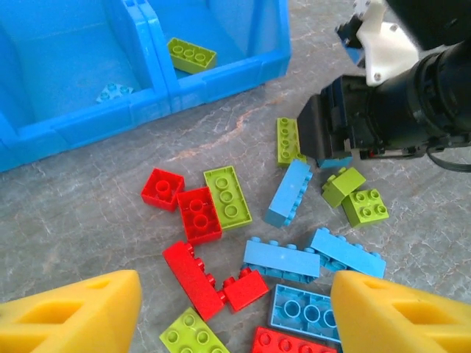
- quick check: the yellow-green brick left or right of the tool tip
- Left
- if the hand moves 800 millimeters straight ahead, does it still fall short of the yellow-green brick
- No
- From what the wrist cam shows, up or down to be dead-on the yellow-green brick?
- Up
